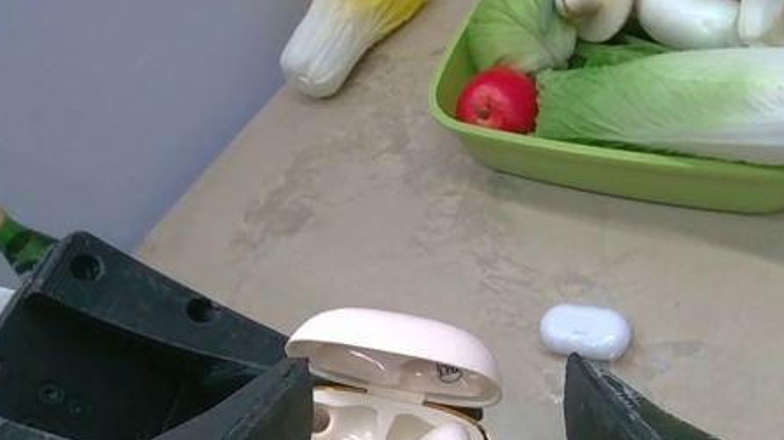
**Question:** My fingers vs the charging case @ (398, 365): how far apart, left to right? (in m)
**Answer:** left: 0.009

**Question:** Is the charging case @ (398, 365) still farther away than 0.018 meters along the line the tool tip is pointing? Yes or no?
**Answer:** no

